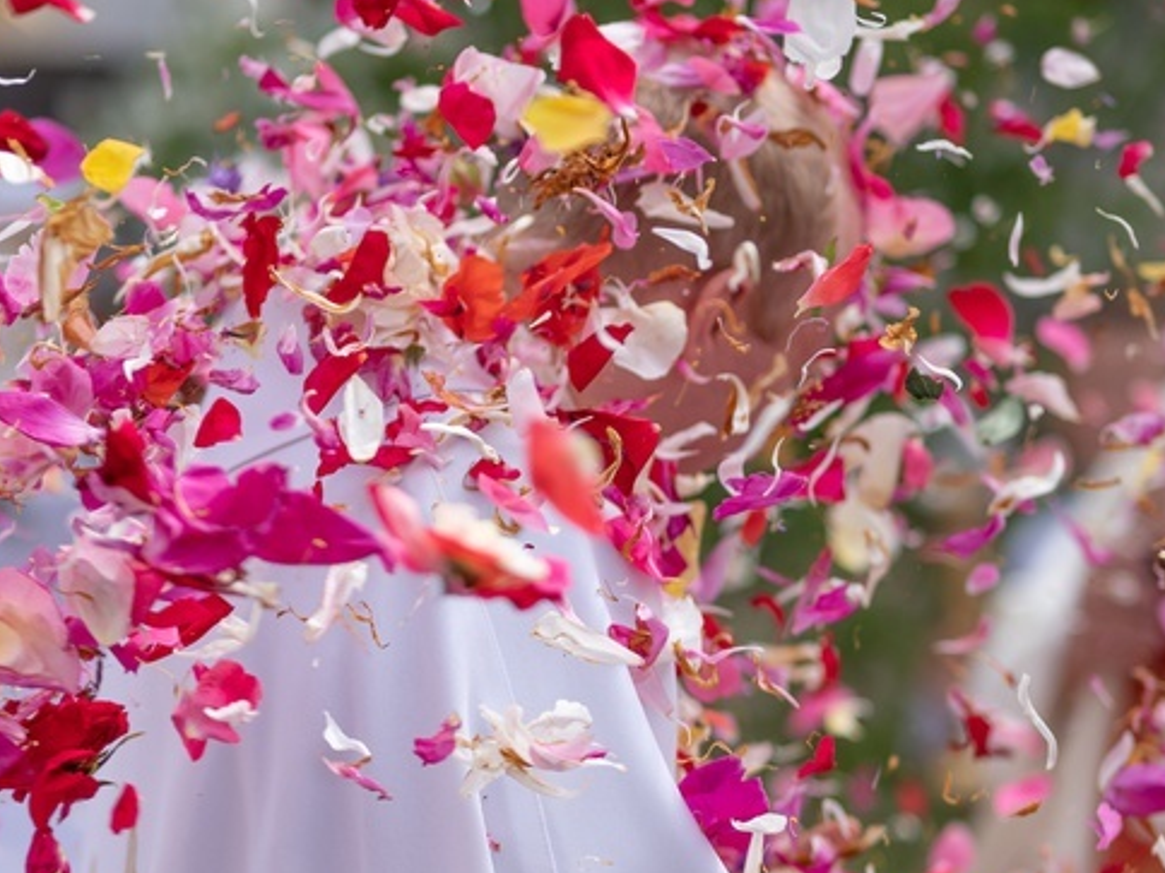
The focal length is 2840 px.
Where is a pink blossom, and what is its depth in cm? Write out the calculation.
Pixel: (468, 551)
Opposite edges: (369, 494), (562, 595)
Span in pixels = sqrt((562 - 369)^2 + (595 - 494)^2) = 218 px
True span: about 7.5 cm
Depth = focal length * true span / span in pixels = 2840 * 7.5 / 218 = 97.7 cm
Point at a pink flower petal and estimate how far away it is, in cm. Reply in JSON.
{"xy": [37, 417], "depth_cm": 114.2}
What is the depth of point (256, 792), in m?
1.22
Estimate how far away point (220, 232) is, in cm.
127.5
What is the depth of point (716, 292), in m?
1.40
